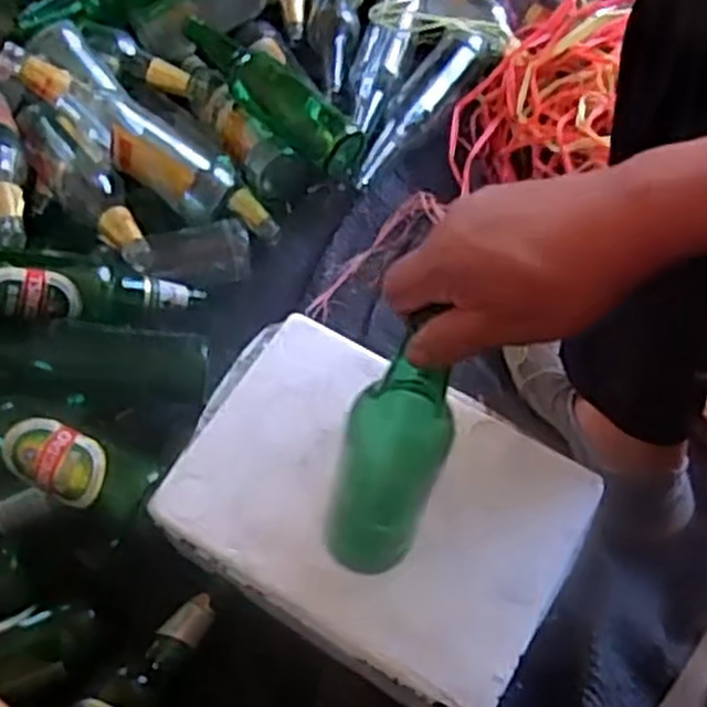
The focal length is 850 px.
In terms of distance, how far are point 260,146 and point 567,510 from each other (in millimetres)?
528

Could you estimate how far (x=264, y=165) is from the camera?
96.8cm

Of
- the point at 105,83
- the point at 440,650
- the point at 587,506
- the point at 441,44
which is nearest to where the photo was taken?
the point at 440,650

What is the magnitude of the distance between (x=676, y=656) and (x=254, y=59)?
74.6 centimetres

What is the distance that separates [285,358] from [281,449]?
0.275 ft

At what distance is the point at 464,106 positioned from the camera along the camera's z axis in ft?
3.357

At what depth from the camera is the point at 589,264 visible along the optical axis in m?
0.387

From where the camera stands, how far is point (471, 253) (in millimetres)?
401

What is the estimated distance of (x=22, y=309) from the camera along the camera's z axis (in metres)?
0.795

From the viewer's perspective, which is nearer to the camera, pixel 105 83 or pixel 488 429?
pixel 488 429

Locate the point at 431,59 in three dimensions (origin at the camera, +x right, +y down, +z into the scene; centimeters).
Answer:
(9.3, -35.3, 102.8)

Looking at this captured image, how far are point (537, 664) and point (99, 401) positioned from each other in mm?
461

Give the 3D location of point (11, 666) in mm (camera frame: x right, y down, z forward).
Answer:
(-284, 260, 702)

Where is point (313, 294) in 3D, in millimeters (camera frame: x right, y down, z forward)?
(-45, -66, 953)

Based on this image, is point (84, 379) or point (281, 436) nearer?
point (281, 436)

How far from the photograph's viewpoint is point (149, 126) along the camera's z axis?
88.0 centimetres

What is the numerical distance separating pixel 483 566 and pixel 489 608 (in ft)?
0.109

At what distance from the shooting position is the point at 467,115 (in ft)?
3.445

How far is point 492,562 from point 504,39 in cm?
66.2

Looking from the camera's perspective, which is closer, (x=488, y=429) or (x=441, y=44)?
(x=488, y=429)

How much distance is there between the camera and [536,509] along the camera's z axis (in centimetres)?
70.6

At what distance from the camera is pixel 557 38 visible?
3.291 ft

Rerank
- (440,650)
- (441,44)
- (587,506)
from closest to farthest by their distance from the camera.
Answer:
(440,650), (587,506), (441,44)
